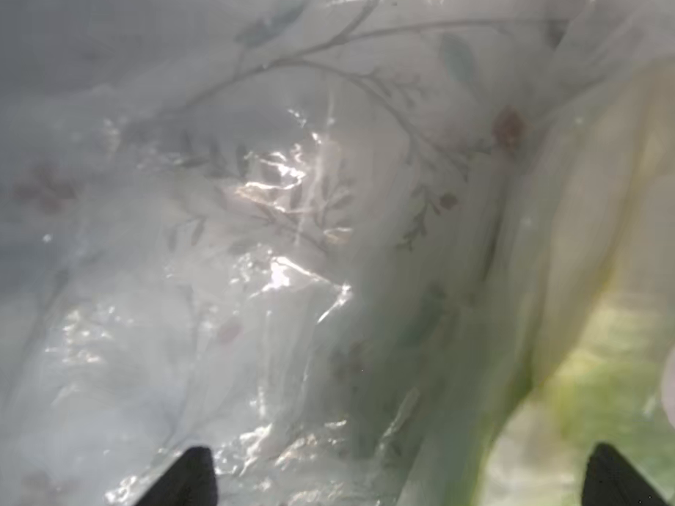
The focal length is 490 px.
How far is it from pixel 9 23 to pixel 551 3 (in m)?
0.14

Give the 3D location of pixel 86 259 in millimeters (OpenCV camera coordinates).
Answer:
(-59, 0, 128)

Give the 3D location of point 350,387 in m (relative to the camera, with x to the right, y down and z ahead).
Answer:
(0.005, 0.040, 0.166)

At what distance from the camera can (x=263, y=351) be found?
15.1 cm

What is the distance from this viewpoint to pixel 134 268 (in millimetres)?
132

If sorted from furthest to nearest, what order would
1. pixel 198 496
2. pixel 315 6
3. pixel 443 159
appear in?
1. pixel 443 159
2. pixel 315 6
3. pixel 198 496

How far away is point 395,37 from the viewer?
0.436ft

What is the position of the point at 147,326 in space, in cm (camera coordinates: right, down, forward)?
(-4.8, 1.7, 13.8)

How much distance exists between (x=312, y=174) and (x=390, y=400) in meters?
0.08

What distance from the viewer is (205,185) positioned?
0.429 ft

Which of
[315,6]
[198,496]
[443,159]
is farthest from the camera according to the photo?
[443,159]

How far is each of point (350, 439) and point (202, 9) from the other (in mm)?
130

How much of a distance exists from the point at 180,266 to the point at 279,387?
4.7cm

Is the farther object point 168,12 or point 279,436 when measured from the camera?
point 279,436

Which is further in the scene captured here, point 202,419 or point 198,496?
point 202,419

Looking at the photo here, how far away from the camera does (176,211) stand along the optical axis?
0.428 feet

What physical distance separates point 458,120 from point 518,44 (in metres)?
0.03

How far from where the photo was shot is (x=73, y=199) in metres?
0.12

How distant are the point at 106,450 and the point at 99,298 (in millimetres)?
41

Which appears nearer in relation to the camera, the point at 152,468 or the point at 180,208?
the point at 180,208

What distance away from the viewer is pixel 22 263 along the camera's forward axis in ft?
0.41

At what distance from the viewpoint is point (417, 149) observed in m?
0.15

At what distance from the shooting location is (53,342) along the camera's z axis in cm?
13.2
